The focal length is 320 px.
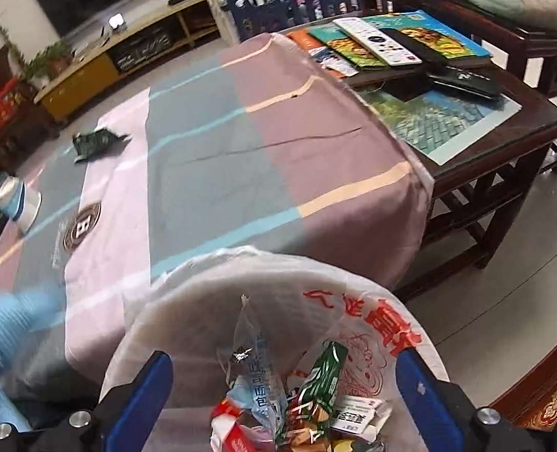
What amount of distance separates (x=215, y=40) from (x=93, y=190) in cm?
215.8

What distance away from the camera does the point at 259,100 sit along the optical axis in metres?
0.42

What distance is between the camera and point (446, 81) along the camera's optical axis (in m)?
0.34

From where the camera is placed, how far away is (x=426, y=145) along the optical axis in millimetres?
309

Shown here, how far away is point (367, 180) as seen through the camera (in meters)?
0.29

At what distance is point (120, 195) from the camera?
383 mm

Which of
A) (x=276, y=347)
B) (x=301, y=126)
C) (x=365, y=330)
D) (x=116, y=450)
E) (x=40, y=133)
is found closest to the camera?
(x=116, y=450)

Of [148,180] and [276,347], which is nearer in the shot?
[276,347]

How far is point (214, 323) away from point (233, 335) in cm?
2.7

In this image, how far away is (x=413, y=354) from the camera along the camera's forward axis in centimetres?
9.7

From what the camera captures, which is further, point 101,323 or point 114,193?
point 114,193

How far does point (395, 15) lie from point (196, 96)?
417 millimetres

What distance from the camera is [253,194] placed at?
314 mm

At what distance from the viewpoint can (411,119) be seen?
0.34 metres

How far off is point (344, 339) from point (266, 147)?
22.3cm

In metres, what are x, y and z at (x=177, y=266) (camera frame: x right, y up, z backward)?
(-0.087, -0.034, -0.260)

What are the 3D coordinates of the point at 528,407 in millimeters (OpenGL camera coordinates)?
(451, -306, -359)

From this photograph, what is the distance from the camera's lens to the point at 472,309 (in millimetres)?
603

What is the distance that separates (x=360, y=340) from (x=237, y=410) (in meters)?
0.14

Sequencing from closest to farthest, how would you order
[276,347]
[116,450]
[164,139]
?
1. [116,450]
2. [276,347]
3. [164,139]

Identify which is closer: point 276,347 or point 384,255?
point 384,255

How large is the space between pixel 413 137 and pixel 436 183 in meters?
0.07

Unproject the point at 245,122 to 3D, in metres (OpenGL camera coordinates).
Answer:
(-0.043, 0.136, -0.395)
